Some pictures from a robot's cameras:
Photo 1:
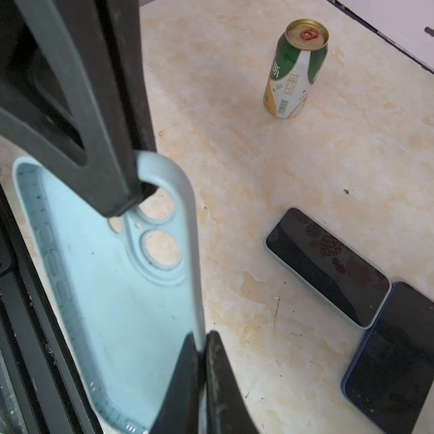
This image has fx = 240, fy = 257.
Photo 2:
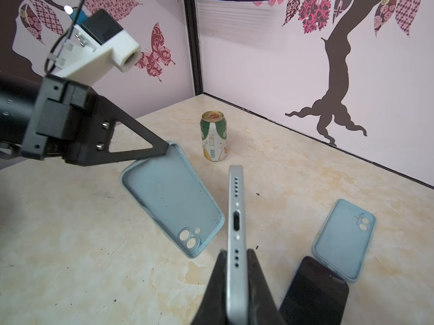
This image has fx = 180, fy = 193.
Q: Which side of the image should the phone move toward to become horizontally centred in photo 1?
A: left
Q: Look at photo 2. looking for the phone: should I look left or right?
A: right
